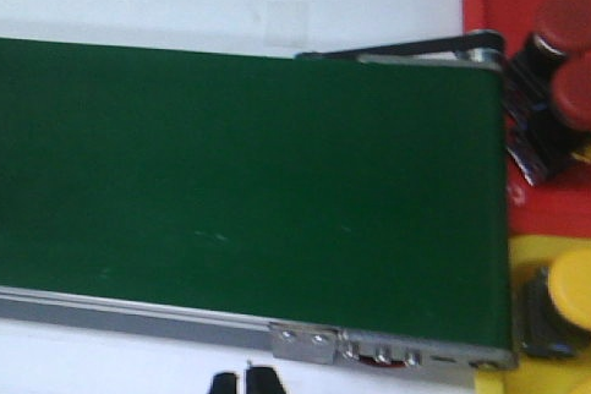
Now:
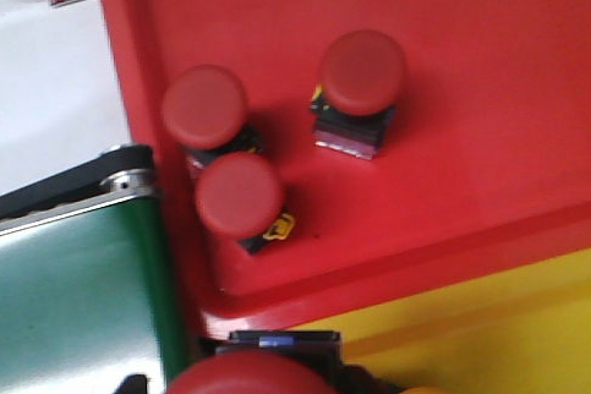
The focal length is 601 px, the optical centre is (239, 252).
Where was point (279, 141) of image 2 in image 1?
hidden
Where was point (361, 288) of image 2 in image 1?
out of view
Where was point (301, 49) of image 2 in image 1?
out of view
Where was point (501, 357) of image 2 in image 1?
out of view
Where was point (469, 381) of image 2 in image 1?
out of view
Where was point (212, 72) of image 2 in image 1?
out of view
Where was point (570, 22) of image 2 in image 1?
out of view
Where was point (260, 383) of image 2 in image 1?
moved
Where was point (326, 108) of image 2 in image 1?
out of view
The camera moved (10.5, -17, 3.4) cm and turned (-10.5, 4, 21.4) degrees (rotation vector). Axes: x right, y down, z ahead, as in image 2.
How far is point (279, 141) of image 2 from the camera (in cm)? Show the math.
In image 1: hidden, so can't triangulate
Depth ≈ 34.1 cm
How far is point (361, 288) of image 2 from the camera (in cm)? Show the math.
In image 1: out of view, so can't triangulate
Depth ≈ 29.6 cm
